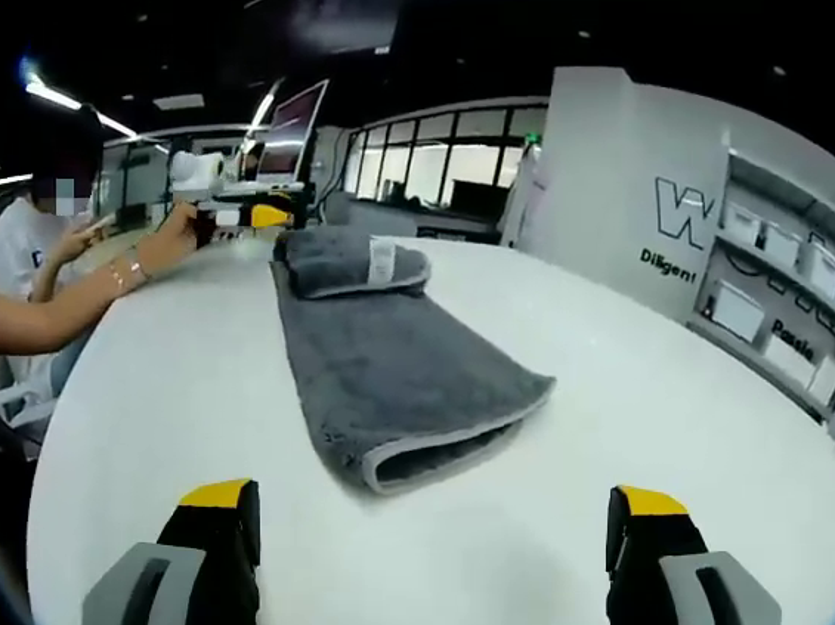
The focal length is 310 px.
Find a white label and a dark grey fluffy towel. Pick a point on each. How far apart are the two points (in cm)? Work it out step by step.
White label: at (382, 250), depth ≈ 34.0 cm
Dark grey fluffy towel: at (328, 259), depth ≈ 33.2 cm
Difference in the image plane ≈ 6.1 cm
Depth difference = 34.0 − 33.2 = 0.8 cm
Total distance = √(difference in the image plane² + depth difference²) = √(6.1² + 0.8²) = 6.2 cm
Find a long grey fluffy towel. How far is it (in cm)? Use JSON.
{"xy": [407, 395], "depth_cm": 20.0}
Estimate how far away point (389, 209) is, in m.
2.51
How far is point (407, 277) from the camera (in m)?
0.36
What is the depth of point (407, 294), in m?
0.38
